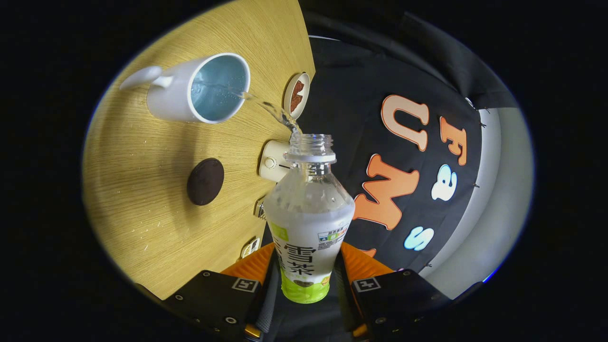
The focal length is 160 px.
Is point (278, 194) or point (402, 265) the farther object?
point (402, 265)

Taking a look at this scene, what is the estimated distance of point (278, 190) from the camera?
0.312ft

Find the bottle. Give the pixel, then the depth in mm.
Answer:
[308,223], 80 mm

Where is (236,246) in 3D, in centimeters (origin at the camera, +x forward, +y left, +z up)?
(41.3, 23.0, -25.5)

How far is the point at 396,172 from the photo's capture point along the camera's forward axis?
26.92 inches

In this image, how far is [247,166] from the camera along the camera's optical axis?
39.7 centimetres

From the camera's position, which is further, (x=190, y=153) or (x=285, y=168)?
(x=285, y=168)

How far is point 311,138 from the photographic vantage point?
8.8 centimetres

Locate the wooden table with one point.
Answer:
[143, 213]

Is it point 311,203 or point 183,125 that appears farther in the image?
point 183,125

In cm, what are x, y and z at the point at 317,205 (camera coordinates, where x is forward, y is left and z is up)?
(8.5, -0.5, -1.8)

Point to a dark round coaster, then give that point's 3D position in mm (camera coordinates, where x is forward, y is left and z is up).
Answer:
(205, 182), at (254, 199, -11)

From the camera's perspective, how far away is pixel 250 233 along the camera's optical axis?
50.4 cm

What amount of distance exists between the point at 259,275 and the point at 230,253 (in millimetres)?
410

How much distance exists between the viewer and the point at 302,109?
2.005 ft

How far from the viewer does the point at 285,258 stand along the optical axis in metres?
0.103

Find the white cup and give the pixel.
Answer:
(197, 87)

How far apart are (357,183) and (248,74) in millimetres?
673

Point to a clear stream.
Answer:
(268, 109)

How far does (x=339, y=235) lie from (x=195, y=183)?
26.4 cm

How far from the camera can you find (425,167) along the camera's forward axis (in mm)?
672

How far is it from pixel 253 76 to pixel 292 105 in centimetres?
25.6
